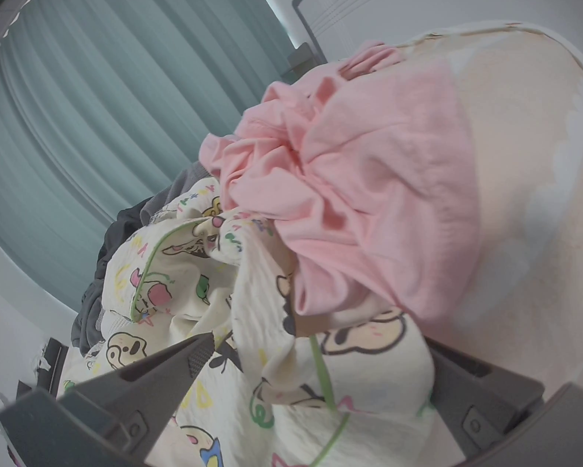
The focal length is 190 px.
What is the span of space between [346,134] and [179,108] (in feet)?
4.176

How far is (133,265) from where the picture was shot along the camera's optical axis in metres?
0.118

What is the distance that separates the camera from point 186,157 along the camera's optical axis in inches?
42.38

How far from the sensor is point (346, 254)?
0.084 m

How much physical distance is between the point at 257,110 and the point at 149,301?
0.171 meters

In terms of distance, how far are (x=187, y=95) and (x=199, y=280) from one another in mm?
1224

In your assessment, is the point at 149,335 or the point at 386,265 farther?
the point at 149,335

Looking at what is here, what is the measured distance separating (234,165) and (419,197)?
0.433ft

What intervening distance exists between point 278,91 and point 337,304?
150 mm

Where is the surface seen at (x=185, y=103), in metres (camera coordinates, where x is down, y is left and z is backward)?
(-0.752, 0.622, -0.904)

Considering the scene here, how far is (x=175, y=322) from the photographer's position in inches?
5.35

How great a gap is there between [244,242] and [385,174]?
7.5cm

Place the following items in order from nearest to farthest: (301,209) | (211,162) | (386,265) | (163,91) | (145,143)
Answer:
(386,265), (301,209), (211,162), (163,91), (145,143)

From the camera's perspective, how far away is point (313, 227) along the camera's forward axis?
0.092 m

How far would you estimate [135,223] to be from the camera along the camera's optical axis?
29.1 cm

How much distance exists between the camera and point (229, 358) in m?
0.096

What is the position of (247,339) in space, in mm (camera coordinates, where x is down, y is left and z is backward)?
(46, 20, -76)

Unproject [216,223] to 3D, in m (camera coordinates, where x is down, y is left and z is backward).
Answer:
(-0.007, 0.053, -0.130)

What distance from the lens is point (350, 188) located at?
0.086 metres

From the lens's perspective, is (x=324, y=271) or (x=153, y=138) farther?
(x=153, y=138)

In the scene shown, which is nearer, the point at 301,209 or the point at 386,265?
the point at 386,265

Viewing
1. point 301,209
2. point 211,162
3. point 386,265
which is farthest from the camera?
point 211,162

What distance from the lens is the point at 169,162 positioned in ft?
3.483
